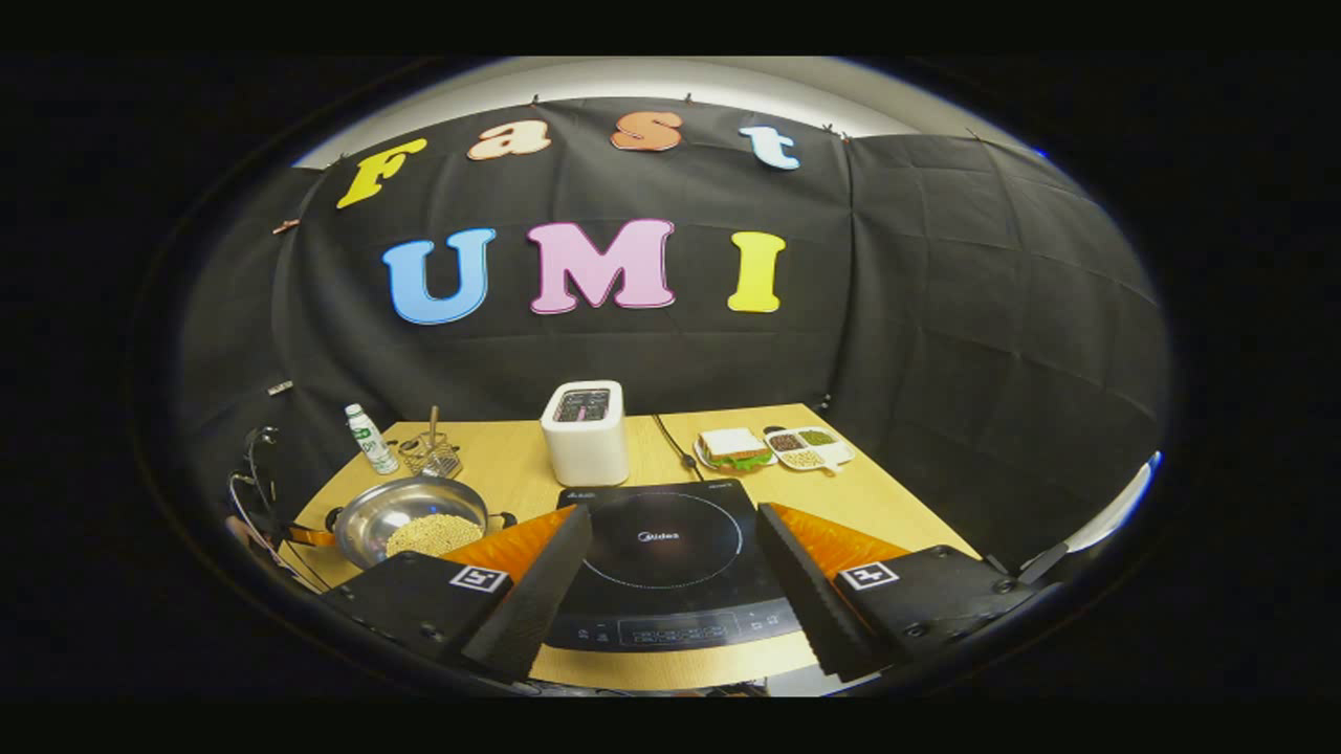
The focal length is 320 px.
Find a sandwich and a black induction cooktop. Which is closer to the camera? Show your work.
Sandwich: pixel (733, 448), depth: about 54.3 cm
Black induction cooktop: pixel (673, 590), depth: about 27.3 cm
Compare the depths: 27.3 < 54.3
Closer to the camera: black induction cooktop
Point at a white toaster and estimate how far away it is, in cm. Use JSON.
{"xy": [584, 412], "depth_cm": 49.6}
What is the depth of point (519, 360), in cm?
70.9
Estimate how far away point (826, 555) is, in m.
0.09
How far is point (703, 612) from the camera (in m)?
0.24
